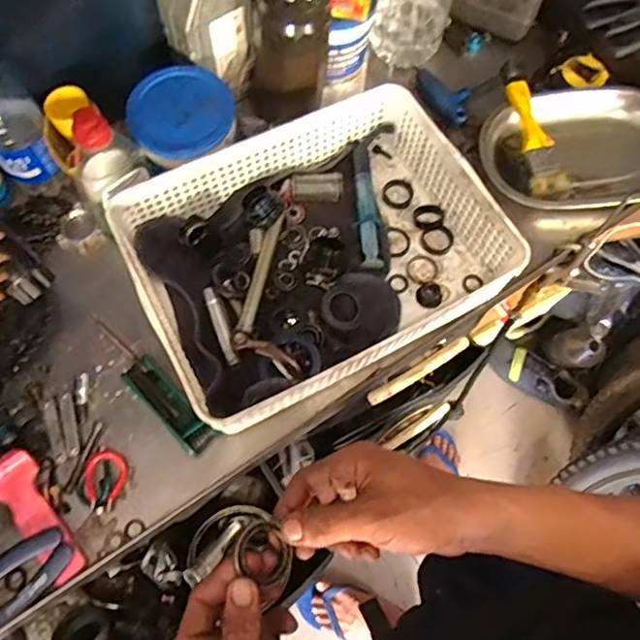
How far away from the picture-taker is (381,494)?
0.36 meters

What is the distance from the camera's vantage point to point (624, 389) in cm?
111.2

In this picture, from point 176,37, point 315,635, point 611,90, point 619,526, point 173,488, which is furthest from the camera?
point 315,635

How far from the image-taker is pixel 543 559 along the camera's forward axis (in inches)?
14.31

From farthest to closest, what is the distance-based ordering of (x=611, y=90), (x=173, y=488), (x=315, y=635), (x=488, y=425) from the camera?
1. (x=488, y=425)
2. (x=315, y=635)
3. (x=611, y=90)
4. (x=173, y=488)

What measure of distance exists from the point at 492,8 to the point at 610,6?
135 millimetres

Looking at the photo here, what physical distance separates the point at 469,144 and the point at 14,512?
2.004 ft

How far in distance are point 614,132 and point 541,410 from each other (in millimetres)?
861

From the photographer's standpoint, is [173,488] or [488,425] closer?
[173,488]

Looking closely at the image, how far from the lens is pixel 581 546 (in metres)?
0.35

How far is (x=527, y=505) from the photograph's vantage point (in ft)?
1.18

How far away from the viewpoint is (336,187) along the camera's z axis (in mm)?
598

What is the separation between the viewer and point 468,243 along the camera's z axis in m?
0.59

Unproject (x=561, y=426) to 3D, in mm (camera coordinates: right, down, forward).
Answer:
(590, 259, 1367)

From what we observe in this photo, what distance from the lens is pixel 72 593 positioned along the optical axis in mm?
541

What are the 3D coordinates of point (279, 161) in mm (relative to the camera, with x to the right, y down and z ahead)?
(-42, -167, 589)

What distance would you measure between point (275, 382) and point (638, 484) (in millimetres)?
854

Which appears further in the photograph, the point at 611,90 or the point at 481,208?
the point at 611,90

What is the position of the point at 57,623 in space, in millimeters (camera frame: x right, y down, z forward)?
(-245, 284, 525)

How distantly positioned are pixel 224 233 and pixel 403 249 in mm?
190

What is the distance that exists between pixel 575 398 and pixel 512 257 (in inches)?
38.19

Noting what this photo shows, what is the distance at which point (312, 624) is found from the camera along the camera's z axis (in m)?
1.19

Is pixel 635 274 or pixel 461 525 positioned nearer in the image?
pixel 461 525
